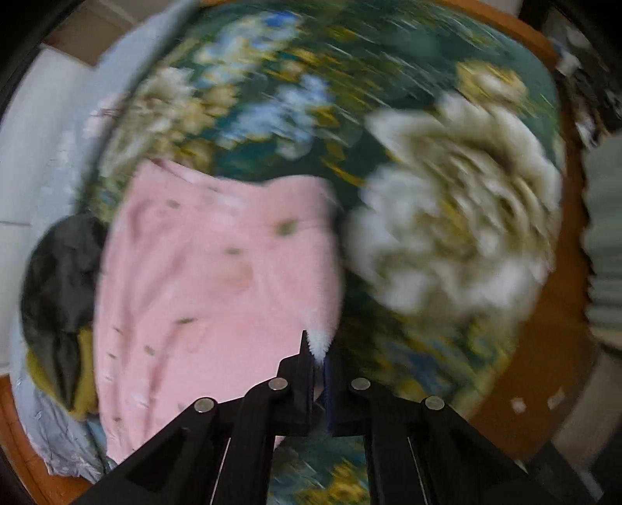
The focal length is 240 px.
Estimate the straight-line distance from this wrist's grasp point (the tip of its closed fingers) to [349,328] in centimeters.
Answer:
7.0

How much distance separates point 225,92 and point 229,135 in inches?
3.10

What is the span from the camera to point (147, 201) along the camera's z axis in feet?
0.82

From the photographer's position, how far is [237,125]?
0.739 ft

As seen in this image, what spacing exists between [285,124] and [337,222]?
0.12 meters

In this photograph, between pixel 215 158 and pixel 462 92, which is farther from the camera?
pixel 215 158

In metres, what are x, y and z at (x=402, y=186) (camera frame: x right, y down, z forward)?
(0.072, -0.065, 0.174)

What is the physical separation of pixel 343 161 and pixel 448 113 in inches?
4.45

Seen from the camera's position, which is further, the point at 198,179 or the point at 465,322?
the point at 198,179

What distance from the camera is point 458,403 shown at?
0.533ft

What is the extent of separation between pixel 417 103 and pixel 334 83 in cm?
8.6

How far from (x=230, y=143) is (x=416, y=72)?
0.21m

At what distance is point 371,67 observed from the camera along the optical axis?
0.18m

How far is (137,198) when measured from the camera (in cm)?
25.4

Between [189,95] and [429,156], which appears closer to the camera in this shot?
[429,156]

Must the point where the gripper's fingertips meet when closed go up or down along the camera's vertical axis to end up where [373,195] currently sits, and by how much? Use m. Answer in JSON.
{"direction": "up", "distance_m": 0.094}

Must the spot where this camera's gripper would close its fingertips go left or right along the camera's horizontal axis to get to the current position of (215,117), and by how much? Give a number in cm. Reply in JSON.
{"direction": "left", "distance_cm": 12.1}

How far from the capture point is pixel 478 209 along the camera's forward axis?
15.6cm

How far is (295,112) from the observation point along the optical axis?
8.03 inches

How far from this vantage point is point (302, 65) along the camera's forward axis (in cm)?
20.2

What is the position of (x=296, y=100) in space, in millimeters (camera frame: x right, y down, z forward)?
(-17, -173, 204)

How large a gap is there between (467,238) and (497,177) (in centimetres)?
6.6

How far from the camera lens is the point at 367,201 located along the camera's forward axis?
184 millimetres

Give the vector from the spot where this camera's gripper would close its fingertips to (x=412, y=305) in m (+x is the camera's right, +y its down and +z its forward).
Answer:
(0.077, -0.007, 0.046)

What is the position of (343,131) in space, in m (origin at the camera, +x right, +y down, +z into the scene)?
(0.028, -0.122, 0.189)
